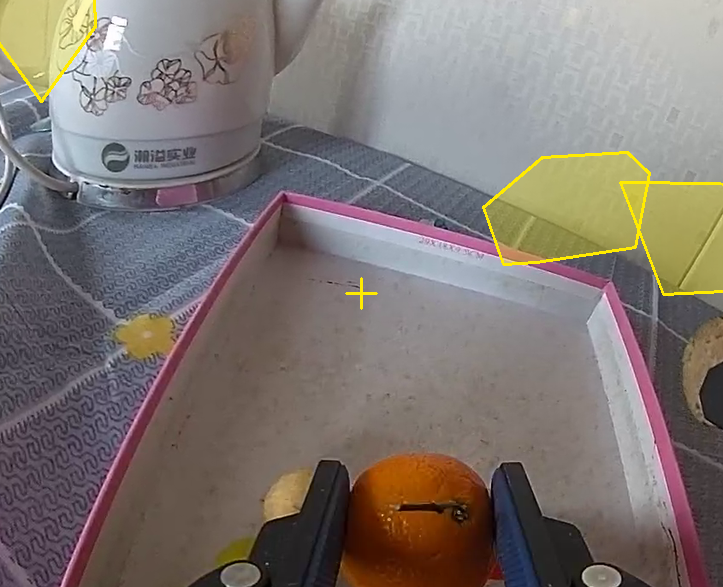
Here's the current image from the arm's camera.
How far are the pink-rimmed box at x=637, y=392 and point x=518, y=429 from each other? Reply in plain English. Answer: The straight-line distance between the pink-rimmed box at x=637, y=392 and point x=518, y=429 is 5.9 centimetres.
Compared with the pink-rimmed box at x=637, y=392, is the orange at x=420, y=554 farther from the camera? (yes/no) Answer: no
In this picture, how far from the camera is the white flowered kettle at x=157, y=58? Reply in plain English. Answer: The camera depth at the white flowered kettle at x=157, y=58 is 24.8 centimetres.
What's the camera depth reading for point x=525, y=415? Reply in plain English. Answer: Point x=525, y=415 appears at a camera distance of 22.0 centimetres.
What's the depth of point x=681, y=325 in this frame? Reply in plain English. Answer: From the lens, point x=681, y=325 is about 31.5 centimetres away.
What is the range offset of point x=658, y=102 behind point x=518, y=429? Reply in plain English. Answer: Point x=658, y=102 is more remote from the camera than point x=518, y=429 by 10.6 centimetres.
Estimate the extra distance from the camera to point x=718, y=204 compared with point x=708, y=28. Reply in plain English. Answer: Seen from the camera, point x=718, y=204 lies further off than point x=708, y=28 by about 5.4 centimetres.
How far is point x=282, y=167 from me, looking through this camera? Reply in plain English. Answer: From the lens, point x=282, y=167 is about 36.9 centimetres away.
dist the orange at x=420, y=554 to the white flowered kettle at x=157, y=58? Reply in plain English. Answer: The straight-line distance between the orange at x=420, y=554 and the white flowered kettle at x=157, y=58 is 26.4 centimetres.
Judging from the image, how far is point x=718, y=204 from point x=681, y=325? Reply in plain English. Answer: The estimated distance from point x=681, y=325 to point x=718, y=204 is 10.4 centimetres.
